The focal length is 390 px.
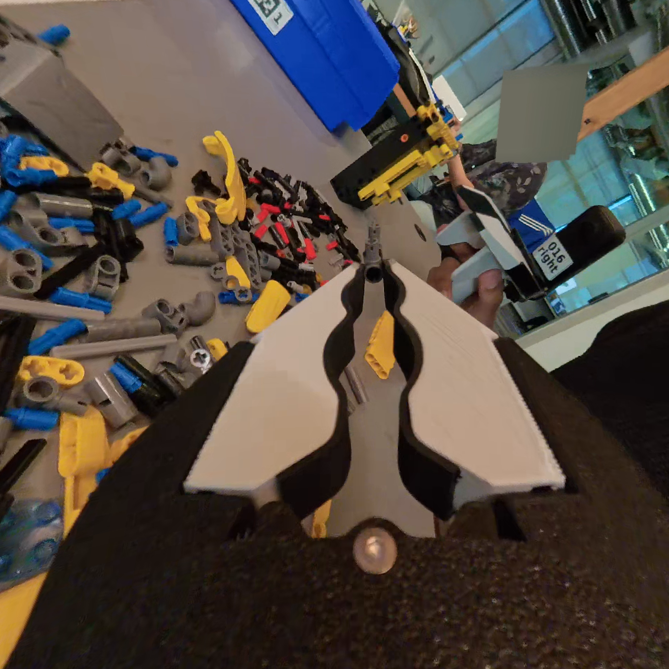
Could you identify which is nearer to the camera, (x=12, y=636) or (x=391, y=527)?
(x=391, y=527)

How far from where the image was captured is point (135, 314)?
15.1 centimetres

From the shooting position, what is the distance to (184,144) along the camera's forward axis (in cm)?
22.1

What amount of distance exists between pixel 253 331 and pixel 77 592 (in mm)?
131

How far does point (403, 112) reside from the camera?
1.486 m

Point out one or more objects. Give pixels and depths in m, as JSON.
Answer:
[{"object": "small grey connector", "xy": [372, 243], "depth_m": 0.144}]

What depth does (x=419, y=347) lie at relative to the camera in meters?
0.093

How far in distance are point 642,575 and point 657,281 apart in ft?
11.013

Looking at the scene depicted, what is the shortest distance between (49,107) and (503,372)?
172mm

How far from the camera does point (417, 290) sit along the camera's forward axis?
0.367 ft

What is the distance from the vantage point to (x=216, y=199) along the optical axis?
0.219m

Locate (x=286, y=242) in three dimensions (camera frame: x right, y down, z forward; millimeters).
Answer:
(-29, -61, 249)

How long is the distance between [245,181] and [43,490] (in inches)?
7.68

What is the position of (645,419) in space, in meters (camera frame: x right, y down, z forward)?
(0.202, 0.054, 0.231)

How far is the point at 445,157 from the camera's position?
34.2cm

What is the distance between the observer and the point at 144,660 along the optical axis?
4.8 cm

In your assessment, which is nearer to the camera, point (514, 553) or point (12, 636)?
point (514, 553)

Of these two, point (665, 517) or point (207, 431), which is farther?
point (207, 431)
